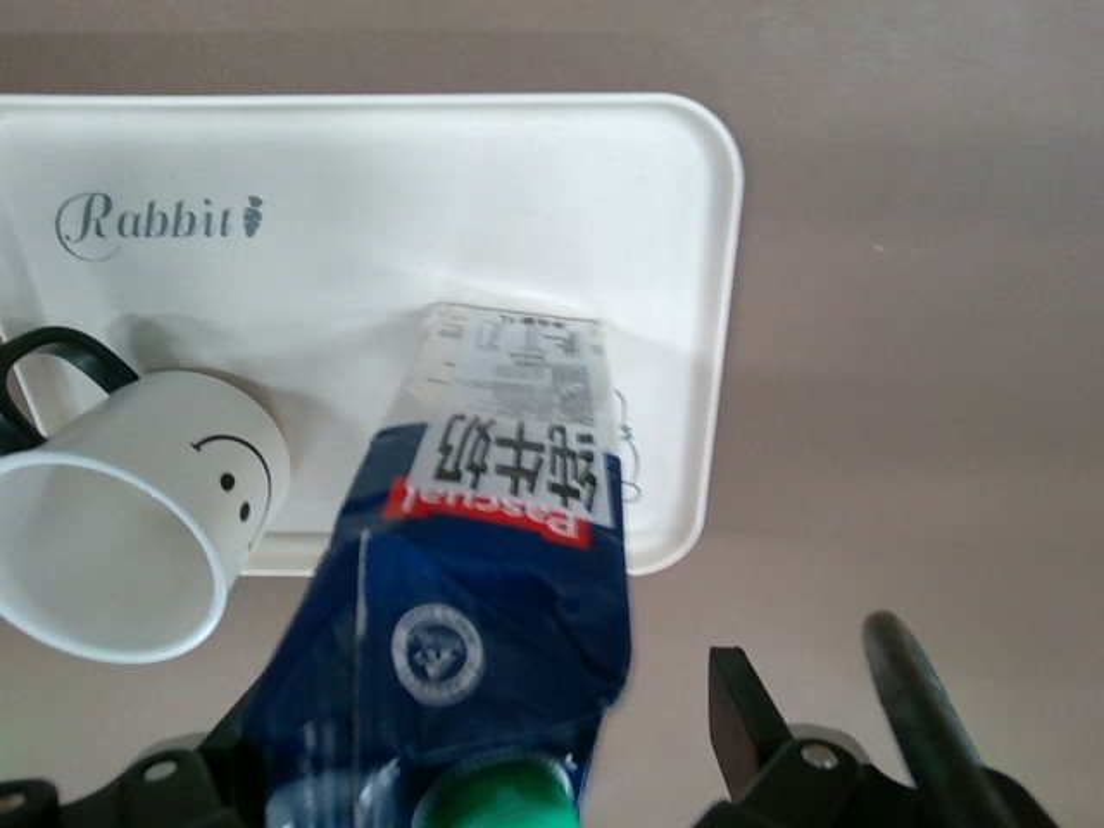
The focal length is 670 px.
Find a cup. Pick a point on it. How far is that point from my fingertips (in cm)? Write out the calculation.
Where the fingertips would meet: pixel (511, 659), depth: about 16.4 cm
Cup: pixel (135, 509), depth: about 28.8 cm
Ahead = object depth - fingertip depth = 28.8 - 16.4 = 12.4 cm
Right of the fingertips: about -17.2 cm
Down from the fingertips: about -1.9 cm
Total distance = sqrt(ahead^2 + right^2 + down^2) = sqrt(12.4^2 + (-17.2)^2 + (-1.9)^2) = 21.3 cm
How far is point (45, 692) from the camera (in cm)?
39.8
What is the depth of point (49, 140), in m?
0.258
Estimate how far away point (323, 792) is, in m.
0.118
